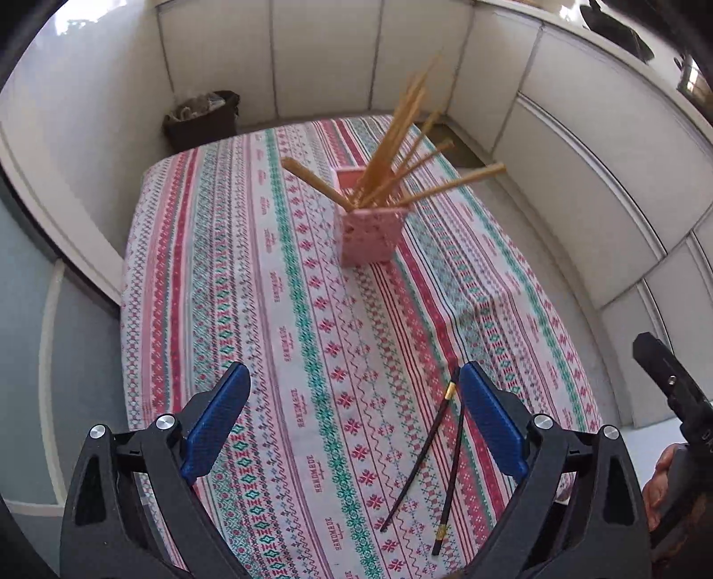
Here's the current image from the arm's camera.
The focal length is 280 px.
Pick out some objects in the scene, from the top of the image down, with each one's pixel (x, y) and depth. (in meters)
1. black trash can: [219, 124], 0.675 m
2. wooden chopstick: [290, 165], 0.149 m
3. wooden chopstick: [491, 170], 0.179 m

